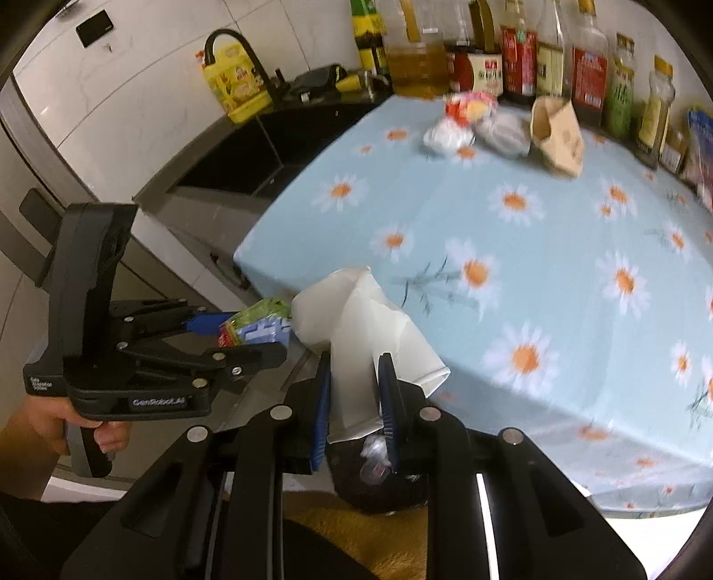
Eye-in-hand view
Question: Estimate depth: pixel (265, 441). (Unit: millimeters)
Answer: 65

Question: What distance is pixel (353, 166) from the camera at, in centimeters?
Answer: 31

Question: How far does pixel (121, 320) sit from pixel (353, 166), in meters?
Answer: 0.29

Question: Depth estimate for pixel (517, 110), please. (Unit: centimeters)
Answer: 31

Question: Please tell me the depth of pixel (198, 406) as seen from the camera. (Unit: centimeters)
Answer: 11

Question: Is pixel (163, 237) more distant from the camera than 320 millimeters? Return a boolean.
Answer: True

